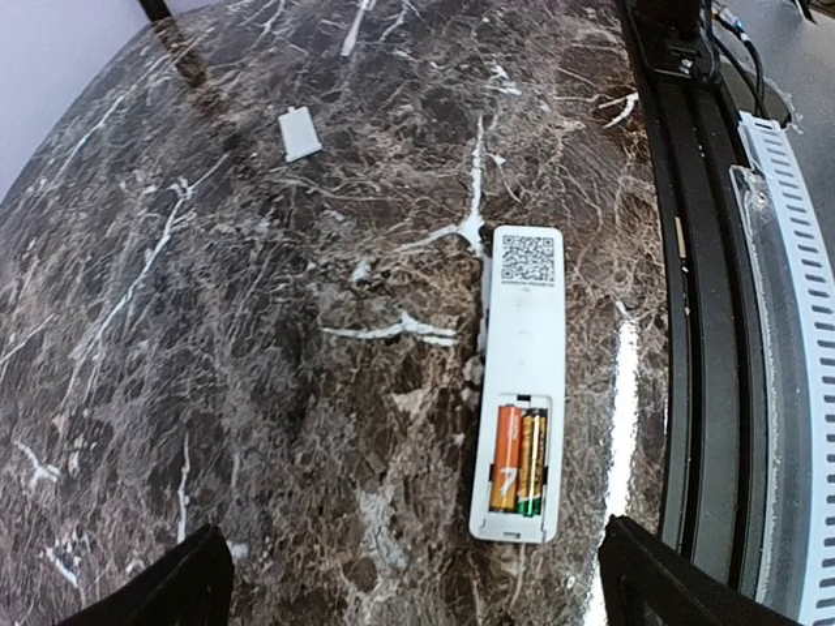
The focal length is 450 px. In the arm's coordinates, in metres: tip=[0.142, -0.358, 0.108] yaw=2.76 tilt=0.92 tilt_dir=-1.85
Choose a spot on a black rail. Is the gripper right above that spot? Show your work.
Black rail: at (703, 326)
Where the gripper would land: (446, 542)
Offset right in the image: about 0.141 m
Offset up in the image: about 0.092 m
Image right, in the arm's axes = (cos(yaw), sin(yaw)) = (cos(2.76), sin(2.76)) = (-0.928, 0.372)
Image up, in the arm's axes = (-sin(yaw), cos(yaw)) = (-0.372, -0.928)
Move = offset right * image right + offset up * image up = 0.141 * (-0.928, 0.372) + 0.092 * (-0.372, -0.928) = (-0.165, -0.033) m
New position = tip + move = (0.142, -0.358) + (-0.165, -0.033) = (-0.023, -0.391) m
Distance to move = sqrt((-0.165)^2 + (-0.033)^2) = 0.168 m
Lined up (within 0.02 m)? 0.168 >= 0.02, so no
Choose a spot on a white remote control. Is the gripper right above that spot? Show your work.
White remote control: at (523, 378)
Where the gripper would land: (446, 542)
Offset right in the image: about 0.037 m
Offset up in the image: about 0.067 m
Image right, in the arm's axes = (cos(yaw), sin(yaw)) = (cos(2.76), sin(2.76)) = (-0.928, 0.372)
Image up, in the arm's axes = (-sin(yaw), cos(yaw)) = (-0.372, -0.928)
Move = offset right * image right + offset up * image up = 0.037 * (-0.928, 0.372) + 0.067 * (-0.372, -0.928) = (-0.059, -0.048) m
New position = tip + move = (0.142, -0.358) + (-0.059, -0.048) = (0.083, -0.406) m
Distance to move = sqrt((-0.059)^2 + (-0.048)^2) = 0.076 m
Lined up (within 0.02 m)? 0.076 >= 0.02, so no
